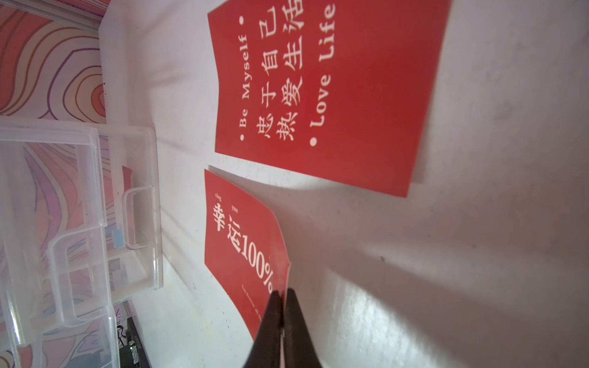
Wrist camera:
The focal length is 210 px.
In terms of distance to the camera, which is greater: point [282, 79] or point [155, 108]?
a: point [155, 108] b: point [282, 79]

a: point [155, 108]

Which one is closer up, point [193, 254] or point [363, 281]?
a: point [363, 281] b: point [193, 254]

a: point [363, 281]

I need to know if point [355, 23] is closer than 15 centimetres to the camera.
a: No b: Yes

b: Yes

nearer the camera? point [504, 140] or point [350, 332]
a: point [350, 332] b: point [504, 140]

b: point [504, 140]

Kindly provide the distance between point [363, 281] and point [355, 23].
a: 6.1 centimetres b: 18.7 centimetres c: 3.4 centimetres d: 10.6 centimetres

d: 10.6 centimetres

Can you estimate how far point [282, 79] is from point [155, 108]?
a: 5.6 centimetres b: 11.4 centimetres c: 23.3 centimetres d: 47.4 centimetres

c: 23.3 centimetres

